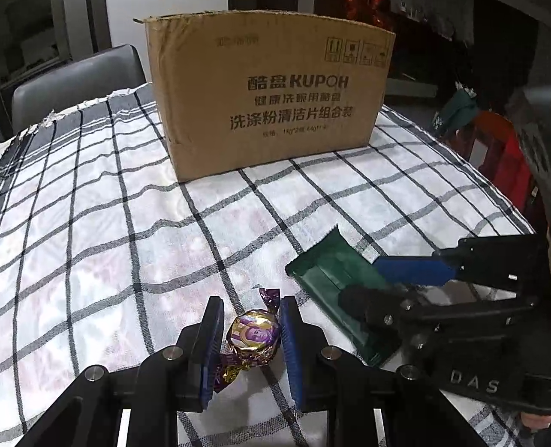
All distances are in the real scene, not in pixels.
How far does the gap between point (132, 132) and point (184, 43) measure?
0.215 m

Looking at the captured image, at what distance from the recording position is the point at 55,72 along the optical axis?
0.394 metres

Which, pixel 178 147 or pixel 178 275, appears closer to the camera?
pixel 178 275

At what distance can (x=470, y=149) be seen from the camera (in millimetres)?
486

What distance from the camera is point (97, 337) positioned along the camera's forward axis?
0.418 feet

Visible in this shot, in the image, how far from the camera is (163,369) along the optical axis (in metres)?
0.064

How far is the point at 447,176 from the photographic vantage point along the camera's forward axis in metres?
0.291

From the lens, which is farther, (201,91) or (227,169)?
(227,169)

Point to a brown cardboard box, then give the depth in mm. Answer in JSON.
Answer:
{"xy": [267, 96], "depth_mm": 205}

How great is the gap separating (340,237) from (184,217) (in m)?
0.122

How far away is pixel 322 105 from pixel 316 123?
0.020 meters

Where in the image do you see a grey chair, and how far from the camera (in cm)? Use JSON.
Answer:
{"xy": [74, 79], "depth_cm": 42.5}

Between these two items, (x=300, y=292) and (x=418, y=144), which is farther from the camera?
(x=418, y=144)

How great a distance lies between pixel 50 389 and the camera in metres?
0.093

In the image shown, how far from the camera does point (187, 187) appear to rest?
9.06 inches

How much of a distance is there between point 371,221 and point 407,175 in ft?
0.351

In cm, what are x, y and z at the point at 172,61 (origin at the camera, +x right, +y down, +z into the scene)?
(-6.8, -11.5, 14.8)

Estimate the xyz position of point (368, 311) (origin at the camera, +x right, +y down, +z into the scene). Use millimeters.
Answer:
(48, 43, 121)

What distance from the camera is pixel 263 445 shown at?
9.9 centimetres
